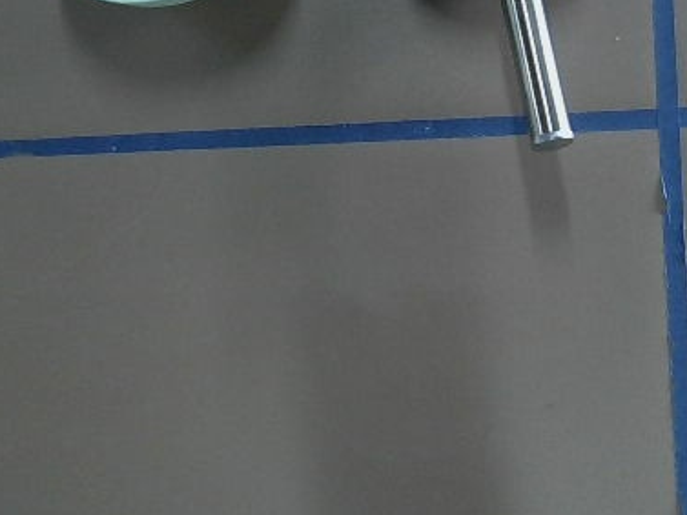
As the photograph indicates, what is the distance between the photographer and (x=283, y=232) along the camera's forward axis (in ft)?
1.435

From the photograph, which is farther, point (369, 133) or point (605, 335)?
point (369, 133)

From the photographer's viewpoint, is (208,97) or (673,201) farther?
(208,97)

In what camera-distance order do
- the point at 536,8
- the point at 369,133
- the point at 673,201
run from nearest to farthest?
the point at 536,8 < the point at 673,201 < the point at 369,133

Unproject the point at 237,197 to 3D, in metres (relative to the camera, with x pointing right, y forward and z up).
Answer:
(-0.055, 0.443, 0.032)

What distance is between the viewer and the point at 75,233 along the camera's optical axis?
462 mm

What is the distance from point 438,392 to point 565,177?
0.404ft

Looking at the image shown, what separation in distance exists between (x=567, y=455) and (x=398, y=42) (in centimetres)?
22.1

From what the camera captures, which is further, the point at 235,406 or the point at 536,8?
the point at 235,406

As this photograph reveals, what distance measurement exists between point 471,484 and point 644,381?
9.7 centimetres

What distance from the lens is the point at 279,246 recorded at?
0.438 m

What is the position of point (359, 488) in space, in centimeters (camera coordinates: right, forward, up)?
(0.9, 42.7, -11.3)

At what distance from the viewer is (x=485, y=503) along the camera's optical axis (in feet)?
1.358

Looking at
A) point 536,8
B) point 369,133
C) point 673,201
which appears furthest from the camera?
point 369,133

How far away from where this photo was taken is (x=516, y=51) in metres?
0.365

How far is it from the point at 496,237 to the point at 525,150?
46 mm

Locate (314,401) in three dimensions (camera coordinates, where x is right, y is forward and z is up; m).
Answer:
(-0.014, 0.433, -0.072)

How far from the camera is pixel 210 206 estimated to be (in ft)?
1.463

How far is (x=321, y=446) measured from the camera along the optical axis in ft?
1.416

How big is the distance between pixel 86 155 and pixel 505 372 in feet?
0.816

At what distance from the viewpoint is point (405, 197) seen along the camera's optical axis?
1.391 ft

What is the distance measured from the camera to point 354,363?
0.428m

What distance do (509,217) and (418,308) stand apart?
0.064 metres
